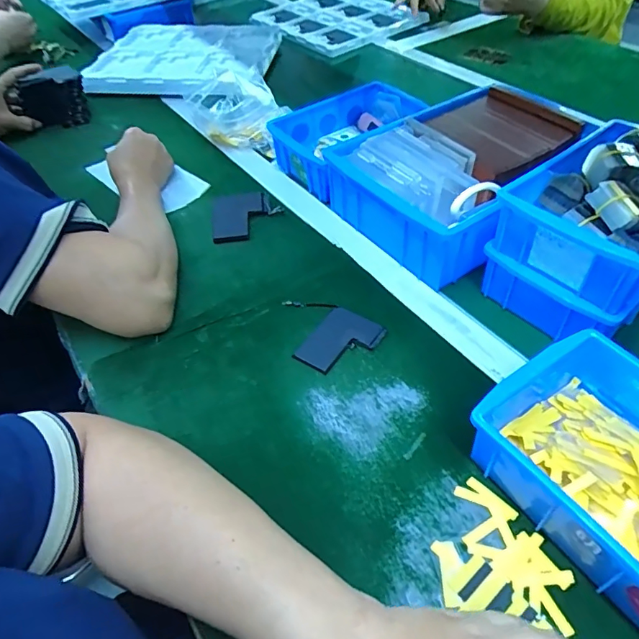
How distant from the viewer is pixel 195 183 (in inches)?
26.43

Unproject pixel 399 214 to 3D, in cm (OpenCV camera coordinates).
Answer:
(8.0, -10.5, 47.8)

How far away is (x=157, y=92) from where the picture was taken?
34.03 inches

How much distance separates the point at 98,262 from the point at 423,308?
0.309m

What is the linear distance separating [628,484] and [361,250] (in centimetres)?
34.0

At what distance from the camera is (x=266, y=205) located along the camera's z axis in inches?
24.12

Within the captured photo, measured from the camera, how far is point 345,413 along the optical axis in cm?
41.0

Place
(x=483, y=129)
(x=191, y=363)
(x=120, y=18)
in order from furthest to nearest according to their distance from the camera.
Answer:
1. (x=120, y=18)
2. (x=483, y=129)
3. (x=191, y=363)

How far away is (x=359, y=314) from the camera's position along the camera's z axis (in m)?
0.481

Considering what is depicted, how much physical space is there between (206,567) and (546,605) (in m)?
0.217

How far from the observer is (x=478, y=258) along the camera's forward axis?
503mm

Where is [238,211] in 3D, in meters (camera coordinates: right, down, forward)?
(-0.103, -0.137, 0.606)

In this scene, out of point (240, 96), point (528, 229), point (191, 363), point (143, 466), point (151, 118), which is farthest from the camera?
point (151, 118)

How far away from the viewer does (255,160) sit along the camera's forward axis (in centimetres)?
71.4

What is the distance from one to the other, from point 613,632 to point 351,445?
0.665 feet

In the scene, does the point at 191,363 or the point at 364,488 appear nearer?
the point at 364,488

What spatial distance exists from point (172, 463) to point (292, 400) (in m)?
0.136

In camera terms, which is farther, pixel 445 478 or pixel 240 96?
pixel 240 96

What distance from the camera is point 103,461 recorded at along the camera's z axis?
295 millimetres

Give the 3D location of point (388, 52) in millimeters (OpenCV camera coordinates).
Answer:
(153, -586, 1050)

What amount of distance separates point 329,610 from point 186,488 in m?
0.108

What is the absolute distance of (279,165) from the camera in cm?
68.8
